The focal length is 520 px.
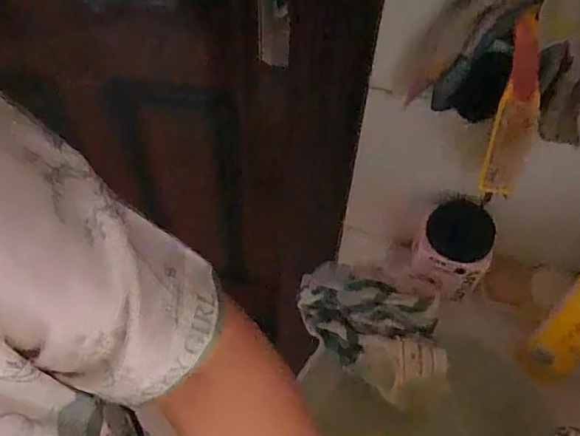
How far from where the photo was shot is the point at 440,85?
491mm

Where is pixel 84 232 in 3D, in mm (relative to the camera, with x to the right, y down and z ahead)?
(-91, 6, 230)

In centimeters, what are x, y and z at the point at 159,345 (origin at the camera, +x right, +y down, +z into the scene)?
(-6.6, 6.4, 26.2)

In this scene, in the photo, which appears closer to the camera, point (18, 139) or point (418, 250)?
point (18, 139)

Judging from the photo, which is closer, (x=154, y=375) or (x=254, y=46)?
(x=154, y=375)

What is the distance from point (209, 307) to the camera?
29.1cm

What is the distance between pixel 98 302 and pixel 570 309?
47.1 centimetres

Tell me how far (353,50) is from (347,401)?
1.392ft

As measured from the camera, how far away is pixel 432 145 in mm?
607

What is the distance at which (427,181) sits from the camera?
663 millimetres

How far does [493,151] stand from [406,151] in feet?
0.618

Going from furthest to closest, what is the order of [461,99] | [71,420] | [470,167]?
[470,167] > [461,99] > [71,420]

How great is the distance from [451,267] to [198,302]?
406mm

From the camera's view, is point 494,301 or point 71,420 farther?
point 494,301

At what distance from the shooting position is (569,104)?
0.476 meters

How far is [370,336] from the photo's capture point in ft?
1.933

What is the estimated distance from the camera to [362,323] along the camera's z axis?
23.51 inches

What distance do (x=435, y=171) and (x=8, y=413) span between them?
53.4 cm

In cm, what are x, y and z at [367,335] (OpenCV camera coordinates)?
(8.8, 13.4, 59.0)

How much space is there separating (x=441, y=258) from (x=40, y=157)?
49.1cm

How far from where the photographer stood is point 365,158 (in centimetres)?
67.8

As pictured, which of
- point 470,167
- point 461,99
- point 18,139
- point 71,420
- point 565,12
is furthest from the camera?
point 470,167

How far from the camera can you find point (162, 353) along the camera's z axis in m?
0.264
